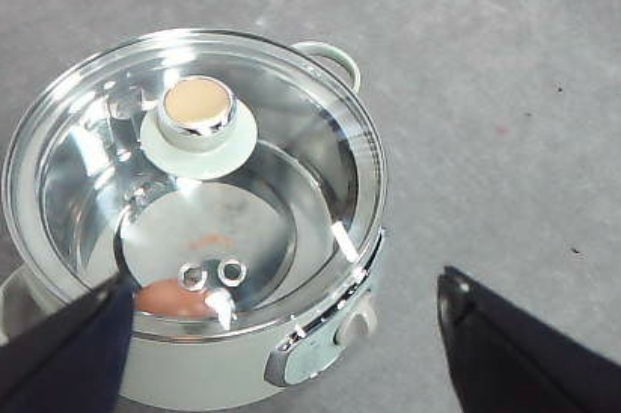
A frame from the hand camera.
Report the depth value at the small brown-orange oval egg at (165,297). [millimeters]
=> Roughly 422 mm from the viewpoint.
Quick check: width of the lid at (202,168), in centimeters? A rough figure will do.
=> Something like 24 cm.
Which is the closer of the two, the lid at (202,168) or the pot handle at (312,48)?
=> It looks like the lid is nearer.
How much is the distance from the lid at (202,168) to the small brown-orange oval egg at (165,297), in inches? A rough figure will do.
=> About 4 in apart.
